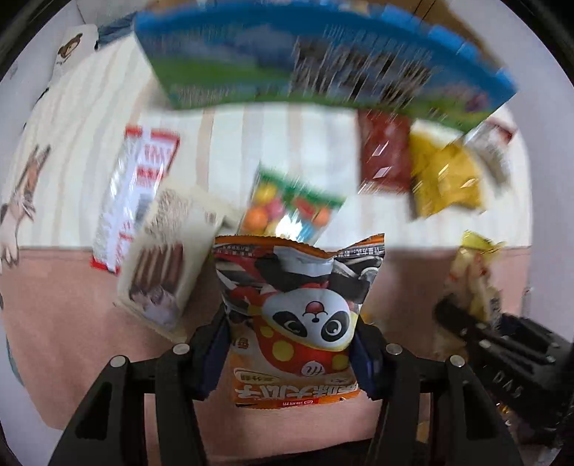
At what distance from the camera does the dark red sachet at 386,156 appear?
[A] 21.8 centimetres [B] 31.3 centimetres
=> [A] 21.8 centimetres
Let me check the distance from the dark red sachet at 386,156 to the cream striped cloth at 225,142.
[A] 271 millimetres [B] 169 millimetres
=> [B] 169 millimetres
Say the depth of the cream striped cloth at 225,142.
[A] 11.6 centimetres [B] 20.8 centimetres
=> [B] 20.8 centimetres
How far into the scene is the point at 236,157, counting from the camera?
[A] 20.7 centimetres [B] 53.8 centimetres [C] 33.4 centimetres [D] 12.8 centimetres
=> [A] 20.7 centimetres
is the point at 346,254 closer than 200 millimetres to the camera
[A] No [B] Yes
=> [B] Yes
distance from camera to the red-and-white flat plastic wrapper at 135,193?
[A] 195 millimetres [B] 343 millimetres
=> [A] 195 millimetres
